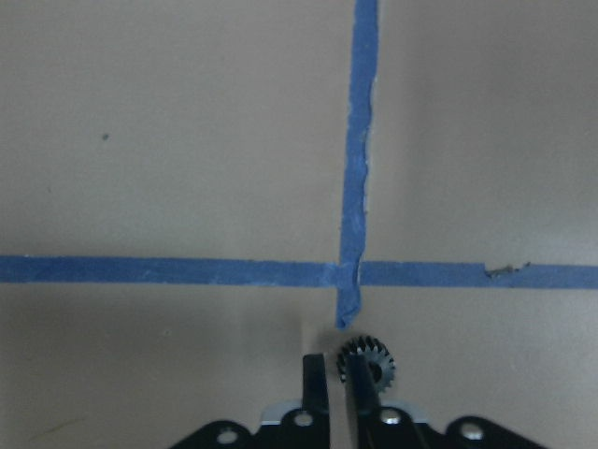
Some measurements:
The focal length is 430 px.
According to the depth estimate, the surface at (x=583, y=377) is 7in from the camera.
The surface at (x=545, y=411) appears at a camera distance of 7in.
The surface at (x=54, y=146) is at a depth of 6in.
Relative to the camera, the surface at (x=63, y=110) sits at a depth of 6in.
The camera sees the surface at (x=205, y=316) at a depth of 7in.
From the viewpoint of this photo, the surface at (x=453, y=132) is 7in away.
